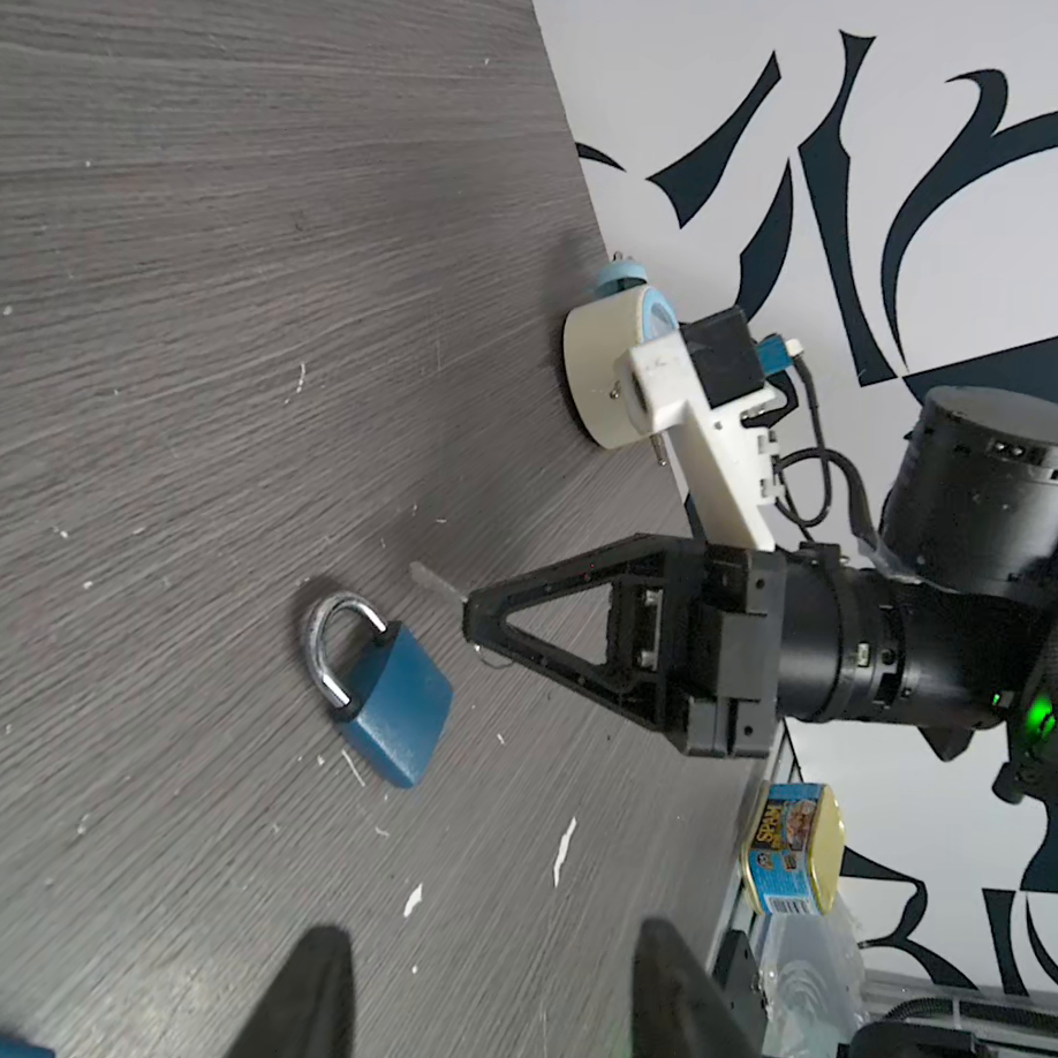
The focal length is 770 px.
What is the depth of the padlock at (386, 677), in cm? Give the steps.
Physical size ~ 4.3 cm
Edge pixels: (334, 717), (424, 649)
Size in pixels = sqrt((424 - 334)**2 + (717 - 649)**2) = 113 px
Distance = focal length * physical size / size in pixels = 770 * 4.3 / 113 = 29.3 cm
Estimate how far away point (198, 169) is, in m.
0.268
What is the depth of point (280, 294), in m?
0.290
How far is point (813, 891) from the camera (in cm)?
54.1
